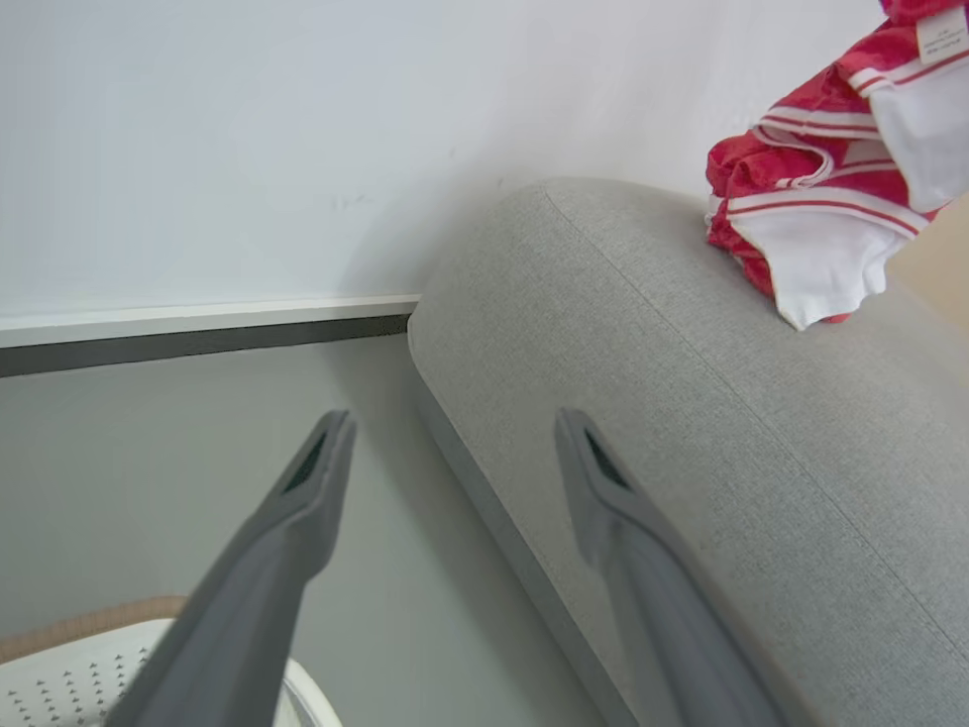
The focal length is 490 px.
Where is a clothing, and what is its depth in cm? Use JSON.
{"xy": [816, 191], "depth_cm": 36.6}
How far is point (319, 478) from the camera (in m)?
0.085
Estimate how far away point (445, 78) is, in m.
0.457
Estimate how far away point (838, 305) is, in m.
0.379
